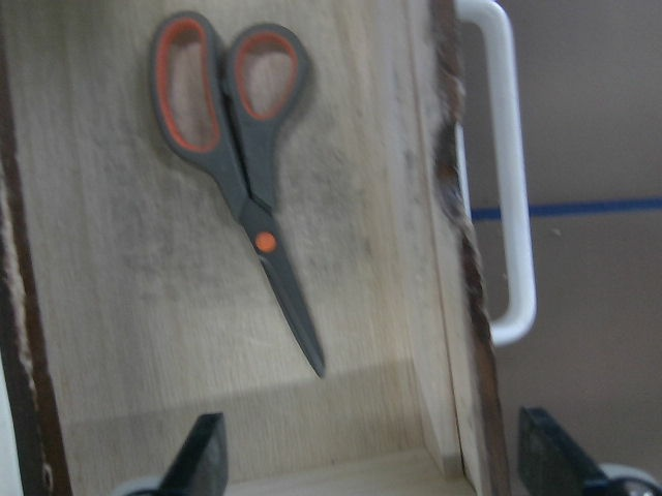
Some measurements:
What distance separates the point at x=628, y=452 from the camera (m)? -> 0.39 m
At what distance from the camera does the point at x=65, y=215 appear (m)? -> 0.24 m
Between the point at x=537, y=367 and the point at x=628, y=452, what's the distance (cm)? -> 11 cm
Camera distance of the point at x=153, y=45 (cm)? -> 24 cm
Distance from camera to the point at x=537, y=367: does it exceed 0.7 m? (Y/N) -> N
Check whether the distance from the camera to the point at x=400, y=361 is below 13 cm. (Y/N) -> N
